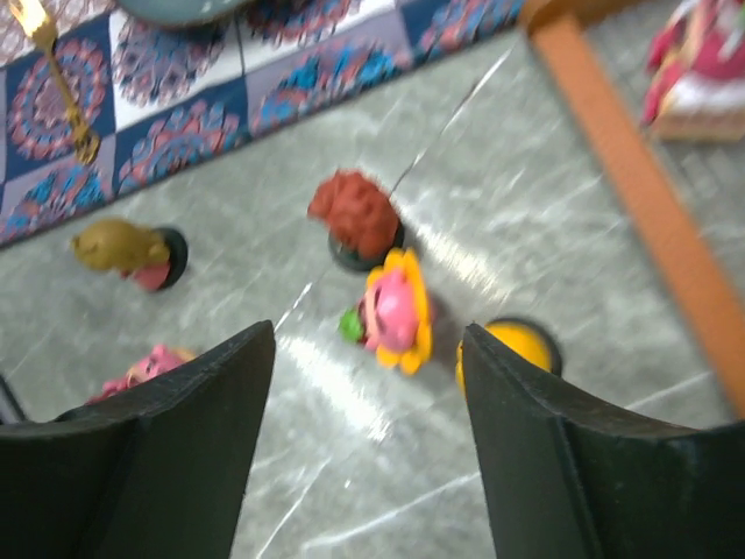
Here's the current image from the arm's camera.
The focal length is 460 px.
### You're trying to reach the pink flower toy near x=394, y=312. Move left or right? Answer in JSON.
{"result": "right"}

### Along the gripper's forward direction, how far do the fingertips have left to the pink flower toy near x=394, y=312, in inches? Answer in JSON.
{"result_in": 1.4}

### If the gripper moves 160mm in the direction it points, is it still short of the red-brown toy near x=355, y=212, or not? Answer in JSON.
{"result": false}

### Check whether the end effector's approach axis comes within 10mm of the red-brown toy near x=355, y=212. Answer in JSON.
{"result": false}

